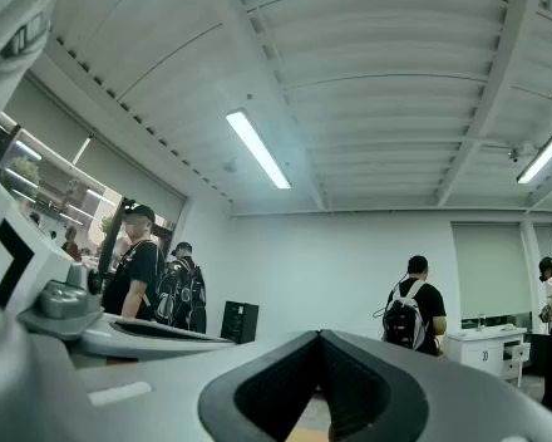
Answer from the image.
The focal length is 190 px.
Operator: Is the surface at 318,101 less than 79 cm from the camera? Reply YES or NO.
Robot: NO
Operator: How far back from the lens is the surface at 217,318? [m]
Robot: 3.344 m
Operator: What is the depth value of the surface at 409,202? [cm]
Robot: 240.8 cm
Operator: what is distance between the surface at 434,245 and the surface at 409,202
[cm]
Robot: 75.9 cm
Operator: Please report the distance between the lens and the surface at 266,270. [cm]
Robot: 315.3 cm
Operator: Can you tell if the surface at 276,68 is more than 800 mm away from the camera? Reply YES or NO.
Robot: YES
